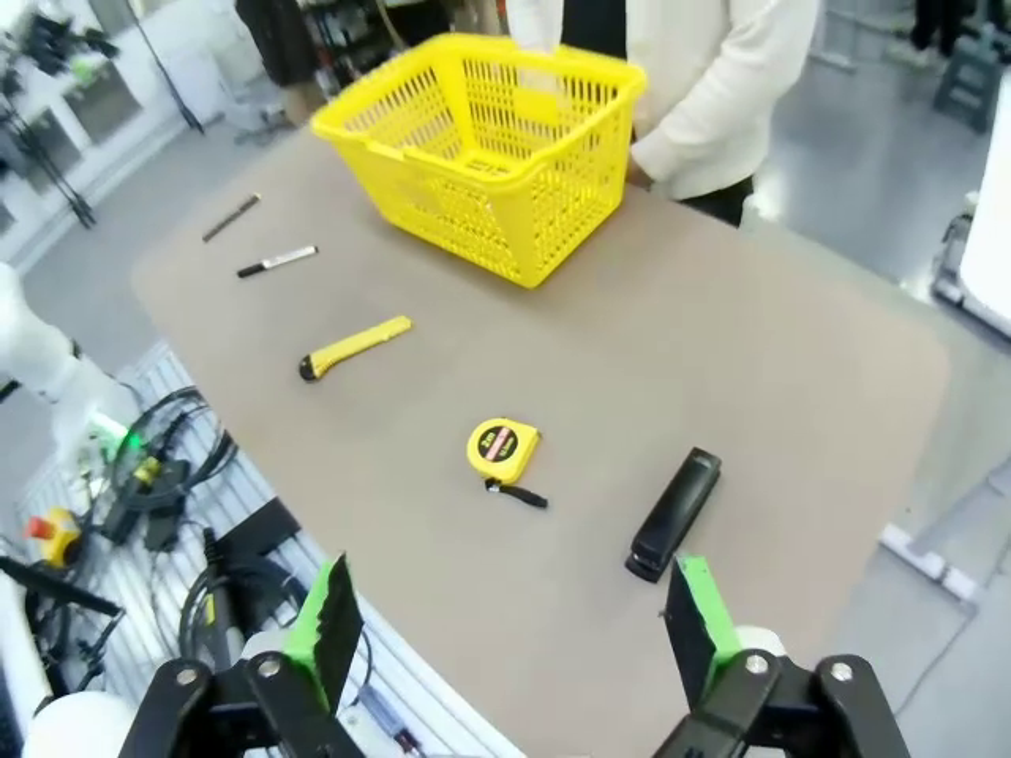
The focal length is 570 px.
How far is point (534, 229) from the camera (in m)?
0.569
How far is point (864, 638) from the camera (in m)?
1.127
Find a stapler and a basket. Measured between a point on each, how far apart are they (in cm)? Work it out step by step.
Stapler: at (675, 512), depth ≈ 44.6 cm
Basket: at (482, 130), depth ≈ 79.0 cm
Gap across the image ≈ 51.7 cm
Depth gap = 79.0 − 44.6 = 34.4 cm
Total distance = √(gap across the image² + depth gap²) = √(51.7² + 34.4²) = 62.1 cm
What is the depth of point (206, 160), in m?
3.116
